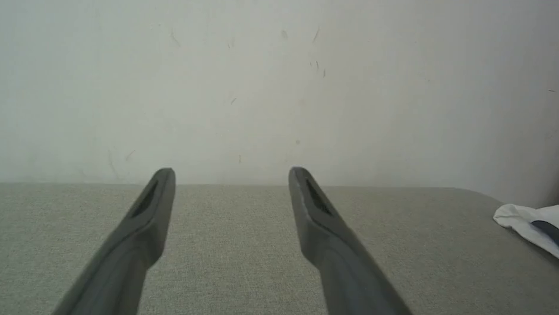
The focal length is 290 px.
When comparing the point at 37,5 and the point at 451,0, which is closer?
the point at 37,5

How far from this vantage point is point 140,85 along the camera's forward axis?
510 mm

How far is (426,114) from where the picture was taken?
72.7 centimetres

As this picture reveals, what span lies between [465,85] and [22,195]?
895mm

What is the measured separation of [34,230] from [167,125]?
0.296 metres

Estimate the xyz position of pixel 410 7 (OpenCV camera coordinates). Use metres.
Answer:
(0.261, -0.301, 0.598)

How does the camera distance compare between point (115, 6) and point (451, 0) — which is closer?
point (115, 6)

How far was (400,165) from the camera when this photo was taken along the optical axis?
777 millimetres

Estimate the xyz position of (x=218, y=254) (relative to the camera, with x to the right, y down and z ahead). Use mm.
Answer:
(-67, 106, 325)

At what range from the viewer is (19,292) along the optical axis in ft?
0.776

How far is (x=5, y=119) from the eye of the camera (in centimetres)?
46.5

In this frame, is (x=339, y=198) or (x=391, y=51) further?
(x=391, y=51)

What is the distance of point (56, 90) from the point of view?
0.471m

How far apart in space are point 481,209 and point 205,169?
0.538 metres

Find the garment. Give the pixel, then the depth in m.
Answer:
(548, 224), 0.482 m

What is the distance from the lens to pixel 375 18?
1.924 feet

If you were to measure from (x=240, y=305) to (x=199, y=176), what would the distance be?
39.1 cm

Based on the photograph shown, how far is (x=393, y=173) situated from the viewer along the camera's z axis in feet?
2.566
